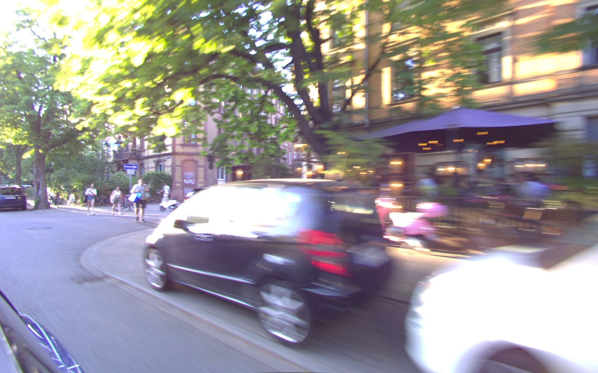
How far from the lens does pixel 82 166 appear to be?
28.5 meters

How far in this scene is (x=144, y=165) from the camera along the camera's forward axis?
3313 cm

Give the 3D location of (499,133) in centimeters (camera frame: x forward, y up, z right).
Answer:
(1028, 168, 679)

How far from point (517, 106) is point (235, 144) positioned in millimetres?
11732

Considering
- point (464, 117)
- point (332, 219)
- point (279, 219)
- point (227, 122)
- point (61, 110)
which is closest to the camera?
point (332, 219)

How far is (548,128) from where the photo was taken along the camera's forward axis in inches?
325

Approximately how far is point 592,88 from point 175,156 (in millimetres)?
27938

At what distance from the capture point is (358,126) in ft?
51.9

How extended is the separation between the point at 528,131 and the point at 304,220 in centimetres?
858

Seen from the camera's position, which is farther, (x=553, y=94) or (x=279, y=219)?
(x=553, y=94)

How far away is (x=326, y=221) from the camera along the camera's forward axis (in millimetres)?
4373

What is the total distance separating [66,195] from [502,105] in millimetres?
31726

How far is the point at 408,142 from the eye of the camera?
453 inches

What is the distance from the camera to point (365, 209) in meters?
3.25

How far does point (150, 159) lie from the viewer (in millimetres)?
31708

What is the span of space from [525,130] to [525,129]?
7 cm

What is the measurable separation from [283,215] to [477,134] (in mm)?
8906

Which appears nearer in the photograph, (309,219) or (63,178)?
(309,219)

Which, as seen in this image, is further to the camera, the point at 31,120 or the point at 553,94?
the point at 31,120

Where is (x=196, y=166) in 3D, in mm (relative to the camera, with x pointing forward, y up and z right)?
(29312, 1749, -9209)

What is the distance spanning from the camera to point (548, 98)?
1099 cm

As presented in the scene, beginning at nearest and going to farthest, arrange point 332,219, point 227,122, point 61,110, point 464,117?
1. point 332,219
2. point 464,117
3. point 227,122
4. point 61,110

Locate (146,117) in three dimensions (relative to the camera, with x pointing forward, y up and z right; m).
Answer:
(7.77, 1.65, -3.70)
